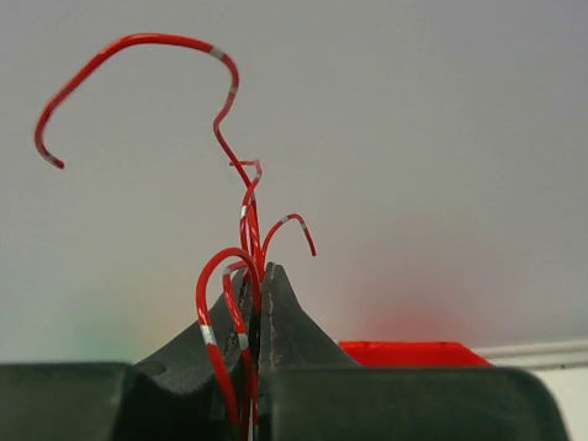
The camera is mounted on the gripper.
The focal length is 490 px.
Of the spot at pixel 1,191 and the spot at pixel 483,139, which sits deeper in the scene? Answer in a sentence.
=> My answer is the spot at pixel 1,191.
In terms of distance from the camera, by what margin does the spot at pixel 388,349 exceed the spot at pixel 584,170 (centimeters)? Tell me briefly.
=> Looks like 16.3cm.
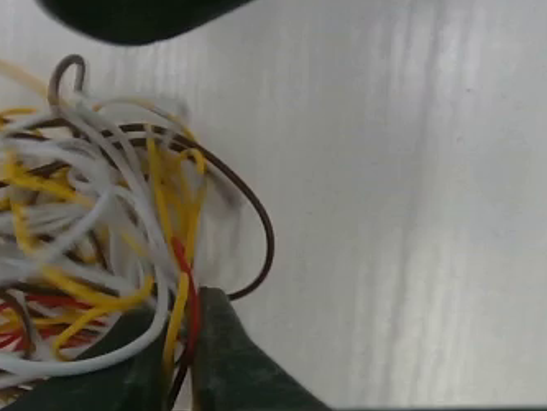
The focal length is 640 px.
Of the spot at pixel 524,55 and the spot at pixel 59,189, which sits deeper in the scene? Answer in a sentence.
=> My answer is the spot at pixel 524,55.
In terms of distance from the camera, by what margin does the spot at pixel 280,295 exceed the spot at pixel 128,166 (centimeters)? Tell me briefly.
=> Looks like 2.7cm.
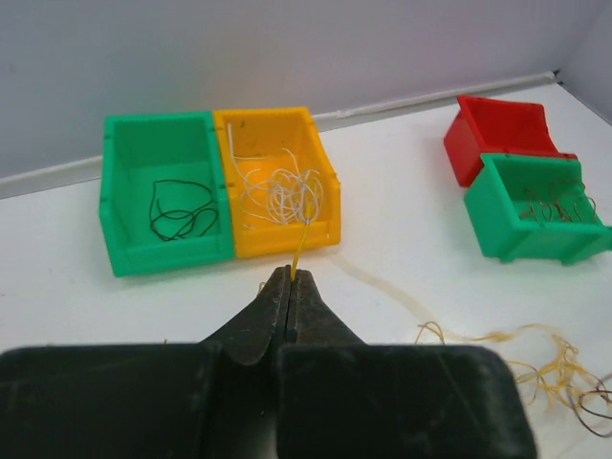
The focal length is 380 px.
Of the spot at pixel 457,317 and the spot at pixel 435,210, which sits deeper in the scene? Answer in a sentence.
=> My answer is the spot at pixel 435,210.
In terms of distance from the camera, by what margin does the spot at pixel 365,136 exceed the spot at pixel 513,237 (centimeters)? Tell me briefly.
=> Looks like 15.0cm.
